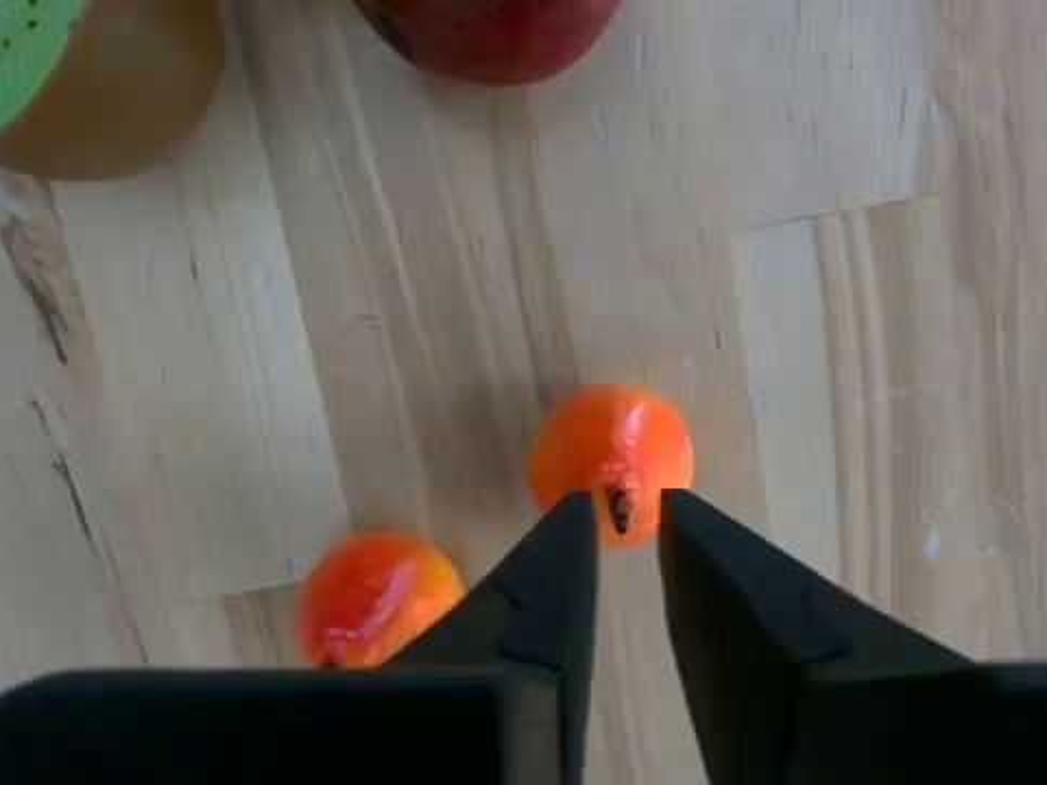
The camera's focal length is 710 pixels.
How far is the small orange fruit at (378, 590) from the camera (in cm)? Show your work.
Actual size ≈ 3.1 cm
Endpoints: (304, 652), (432, 546)
Apparent size = √((432 − 304)² + (652 − 546)²) = 166 px
Depth = focal length × actual size ÷ apparent size = 710 × 3.1 ÷ 166 = 13.3 cm
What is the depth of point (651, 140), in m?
0.140
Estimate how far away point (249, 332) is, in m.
0.143
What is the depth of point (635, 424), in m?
0.130
